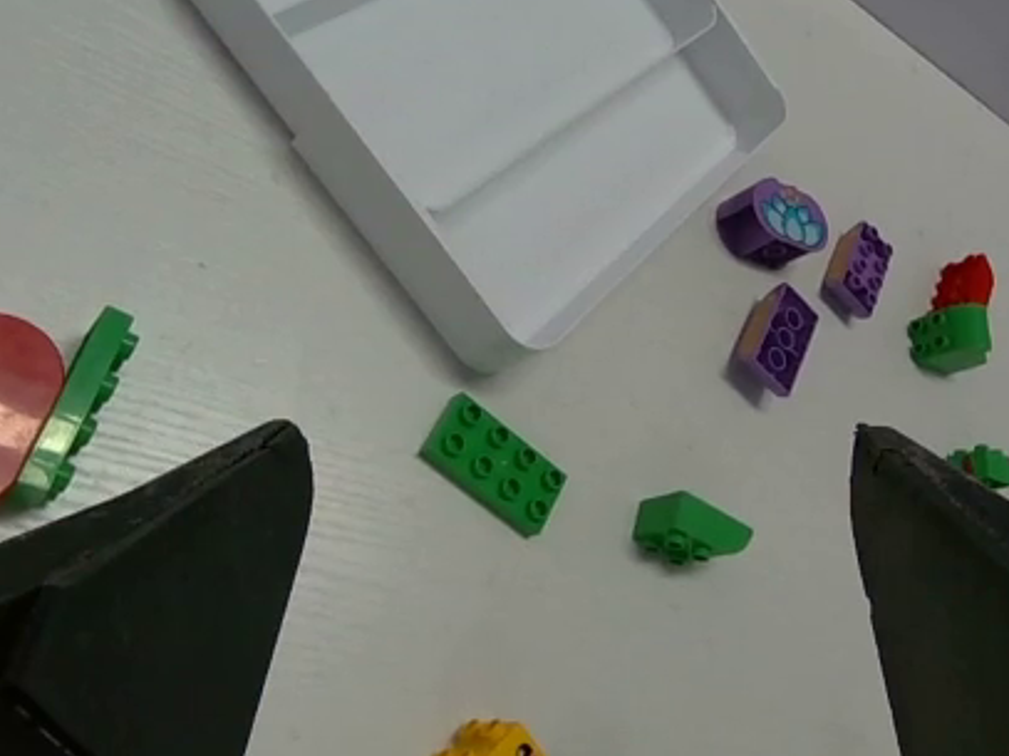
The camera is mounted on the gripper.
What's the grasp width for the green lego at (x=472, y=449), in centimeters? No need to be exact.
3 centimeters
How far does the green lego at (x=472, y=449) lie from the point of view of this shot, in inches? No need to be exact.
16 inches
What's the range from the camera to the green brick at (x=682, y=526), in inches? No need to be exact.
18 inches
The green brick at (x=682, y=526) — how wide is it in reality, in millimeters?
46 millimeters
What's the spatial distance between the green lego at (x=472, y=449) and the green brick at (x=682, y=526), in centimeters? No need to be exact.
11 centimeters
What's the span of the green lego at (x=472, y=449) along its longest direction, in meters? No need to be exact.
0.06 meters
